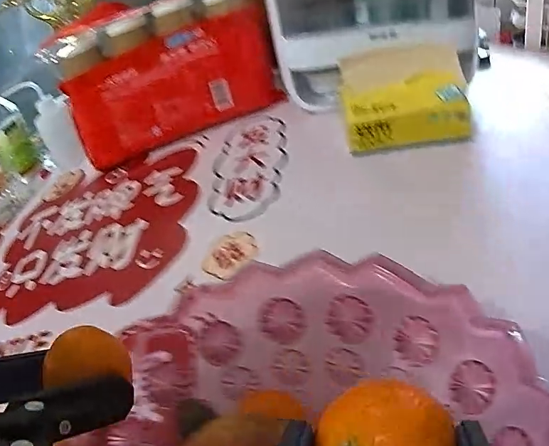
70 cm: is point (385, 33) farther than that from the camera? Return a boolean. -> False
50 cm: is point (160, 412) farther than that from the camera? Return a boolean. -> False
40 cm: is point (85, 339) farther than that from the camera? Return a boolean. -> False
30 cm: is point (358, 156) farther than that from the camera? Return a boolean. -> True
150 cm: is point (46, 146) farther than that from the camera? Return a boolean. -> False
